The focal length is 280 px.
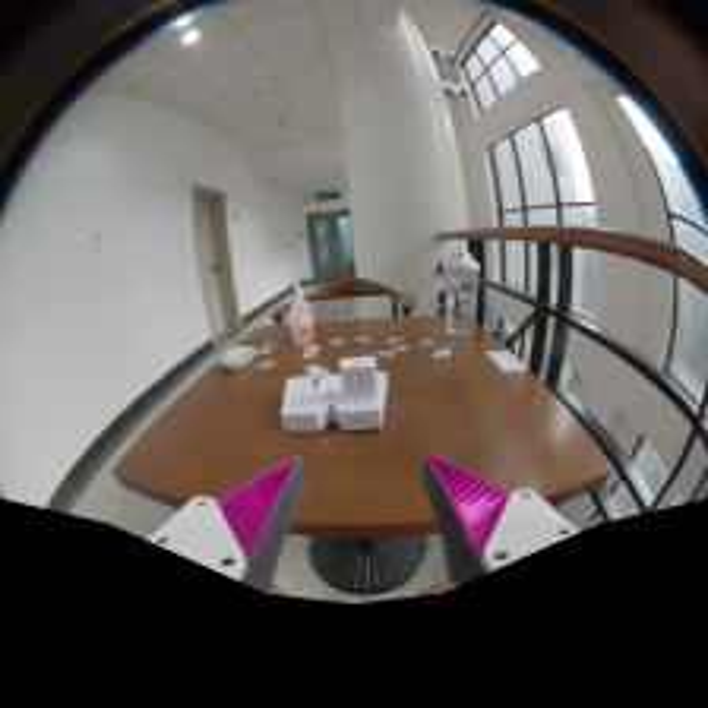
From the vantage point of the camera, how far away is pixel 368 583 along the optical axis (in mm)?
646

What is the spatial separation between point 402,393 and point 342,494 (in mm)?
217

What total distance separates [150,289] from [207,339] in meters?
1.14

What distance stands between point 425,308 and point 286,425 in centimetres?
151.7

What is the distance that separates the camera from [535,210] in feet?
12.98

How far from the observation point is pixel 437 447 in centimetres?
31.0

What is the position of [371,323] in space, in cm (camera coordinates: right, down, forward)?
(4.9, -8.5, 80.5)

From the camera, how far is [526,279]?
489.9cm

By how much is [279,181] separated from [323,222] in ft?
6.84

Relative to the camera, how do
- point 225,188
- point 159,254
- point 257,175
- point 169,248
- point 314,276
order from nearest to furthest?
point 159,254 < point 169,248 < point 225,188 < point 257,175 < point 314,276

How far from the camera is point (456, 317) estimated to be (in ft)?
1.99

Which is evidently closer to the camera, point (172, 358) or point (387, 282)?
point (387, 282)

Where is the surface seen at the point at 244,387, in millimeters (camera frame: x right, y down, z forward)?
(-211, 65, 501)

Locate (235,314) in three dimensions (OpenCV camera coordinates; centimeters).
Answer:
(-177.1, -57.5, 382.9)

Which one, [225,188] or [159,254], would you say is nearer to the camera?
[159,254]

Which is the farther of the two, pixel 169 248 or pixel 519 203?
pixel 519 203

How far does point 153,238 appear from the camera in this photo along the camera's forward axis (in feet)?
6.38

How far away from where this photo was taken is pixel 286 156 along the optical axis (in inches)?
163.25

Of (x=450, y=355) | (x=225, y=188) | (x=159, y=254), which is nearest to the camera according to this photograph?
(x=450, y=355)

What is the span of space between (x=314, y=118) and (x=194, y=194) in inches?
87.28

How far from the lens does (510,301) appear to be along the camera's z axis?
457.6cm

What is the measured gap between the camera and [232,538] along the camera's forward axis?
7.0 centimetres

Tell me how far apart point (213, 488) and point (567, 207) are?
5.37 m
